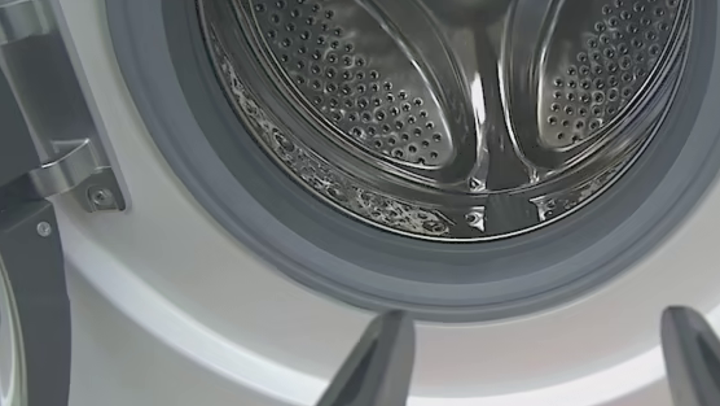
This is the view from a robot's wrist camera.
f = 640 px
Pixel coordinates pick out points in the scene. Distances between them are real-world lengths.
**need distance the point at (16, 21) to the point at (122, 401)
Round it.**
23 cm

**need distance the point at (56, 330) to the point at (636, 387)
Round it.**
32 cm

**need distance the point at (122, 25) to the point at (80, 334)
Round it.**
18 cm

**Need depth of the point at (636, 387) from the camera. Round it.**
37 cm

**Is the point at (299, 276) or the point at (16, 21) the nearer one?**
the point at (16, 21)

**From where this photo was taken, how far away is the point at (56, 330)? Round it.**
34 cm

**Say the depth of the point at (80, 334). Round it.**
41 cm

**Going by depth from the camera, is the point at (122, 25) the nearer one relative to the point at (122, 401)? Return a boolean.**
true

